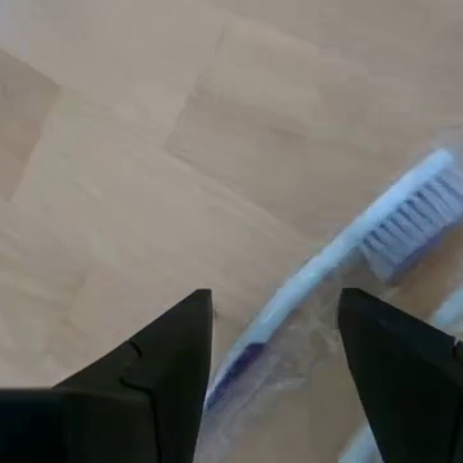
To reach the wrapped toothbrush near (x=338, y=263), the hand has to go right.
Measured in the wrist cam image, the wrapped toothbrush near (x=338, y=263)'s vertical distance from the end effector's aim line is one centimetre up.
